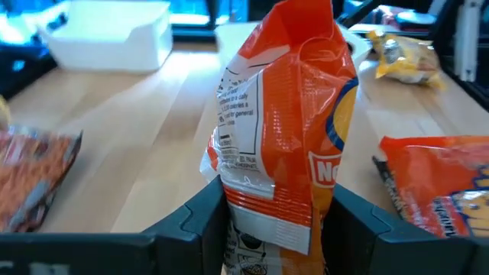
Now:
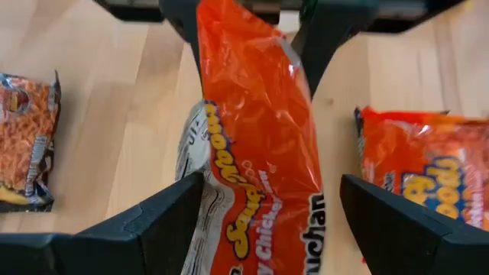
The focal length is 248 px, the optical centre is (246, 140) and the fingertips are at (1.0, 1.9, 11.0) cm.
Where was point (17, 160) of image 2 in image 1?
[10, 201]
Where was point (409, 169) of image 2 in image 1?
[456, 187]
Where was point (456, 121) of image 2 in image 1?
[483, 140]
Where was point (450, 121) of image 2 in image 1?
[476, 139]
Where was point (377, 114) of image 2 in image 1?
[397, 142]
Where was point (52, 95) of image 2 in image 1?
[71, 147]
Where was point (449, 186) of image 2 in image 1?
out of view
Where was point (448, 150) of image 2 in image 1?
[488, 158]
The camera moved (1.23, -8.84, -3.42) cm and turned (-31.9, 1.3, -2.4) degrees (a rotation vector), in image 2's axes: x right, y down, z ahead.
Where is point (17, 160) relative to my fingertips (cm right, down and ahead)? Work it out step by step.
Same point in image 1: (10, 201)
Lens distortion: small
Corrected for the turn = (10, 201) rotated by (31.9, -1.3, 2.4) degrees = (-8, 48)
Disparity in y = 48 − 160 = -112 px
Pixels from centre = 48 − 140 = -92 px
Depth = (focal length × move down − pixels from centre × move ahead) ÷ disparity = (248 × (-8.84) − (-92) × (-3.42)) ÷ (-112) = (-2192.32 − 314.64) ÷ (-112) = -2506.96 ÷ (-112) = 22.4 cm
Right of the camera ≈ -21.0 cm
Down from the camera ≈ 1.9 cm
Offset = (right, down, depth) − fingertips = (-21.0, 1.9, 22.4) − (1.0, 1.9, 11.0) = (-22.0, 0.0, 11.4) cm
Would the fingertips close on that exact spot? no
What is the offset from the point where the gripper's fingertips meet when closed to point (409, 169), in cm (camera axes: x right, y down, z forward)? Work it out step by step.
Same point in image 1: (456, 187)
Lens distortion: small
Corrected for the turn = (456, 187) rotated by (31.9, -1.3, 2.4) degrees = (456, 54)
Disparity in y = 54 − 169 = -115 px
Pixels from centre = 54 − 140 = -86 px
Depth = (focal length × move down − pixels from centre × move ahead) ÷ disparity = (248 × (-8.84) − (-86) × (-3.42)) ÷ (-115) = (-2192.32 − 294.12) ÷ (-115) = -2486.44 ÷ (-115) = 21.6 cm
Right of the camera = (x − centre x) × depth ÷ focal length = (409 − 246) × 21.6 ÷ 248 = 14.2 cm
Down from the camera = (y − centre y) × depth ÷ focal length = (169 − 140) × 21.6 ÷ 248 = 2.5 cm
Offset = (right, down, depth) − fingertips = (14.2, 2.5, 21.6) − (1.0, 1.9, 11.0) = (13.2, 0.6, 10.6) cm
Would the fingertips close on that exact spot? no
